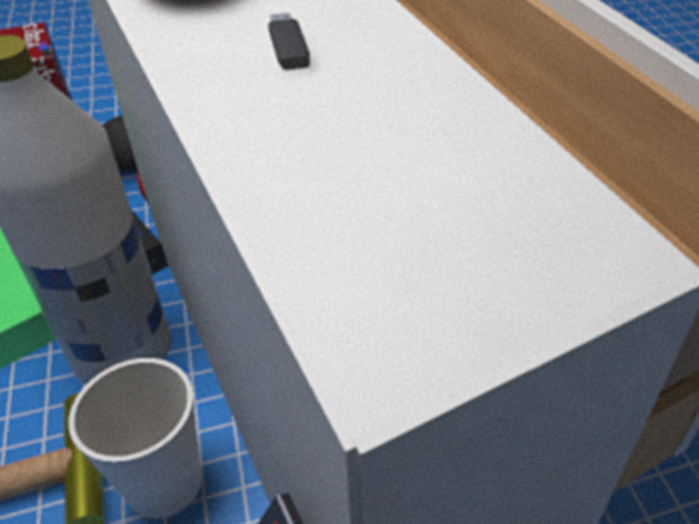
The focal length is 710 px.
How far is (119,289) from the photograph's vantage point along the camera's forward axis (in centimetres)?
58.7

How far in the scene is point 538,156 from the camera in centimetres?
32.3

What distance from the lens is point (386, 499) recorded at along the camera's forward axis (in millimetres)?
255

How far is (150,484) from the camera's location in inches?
20.77

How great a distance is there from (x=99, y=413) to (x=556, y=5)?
0.44 m

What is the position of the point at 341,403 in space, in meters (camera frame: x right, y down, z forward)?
(-0.002, 0.046, 0.237)

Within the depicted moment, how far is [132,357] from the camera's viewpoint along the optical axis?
0.64m

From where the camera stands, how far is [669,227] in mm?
438

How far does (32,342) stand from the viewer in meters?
0.69

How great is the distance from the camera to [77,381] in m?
0.67

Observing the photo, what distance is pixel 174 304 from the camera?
28.55 inches

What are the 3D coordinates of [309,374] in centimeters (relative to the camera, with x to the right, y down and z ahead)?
(-1.3, 3.8, 24.5)

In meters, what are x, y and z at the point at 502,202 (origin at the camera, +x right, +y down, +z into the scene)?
(0.067, -0.026, 0.301)
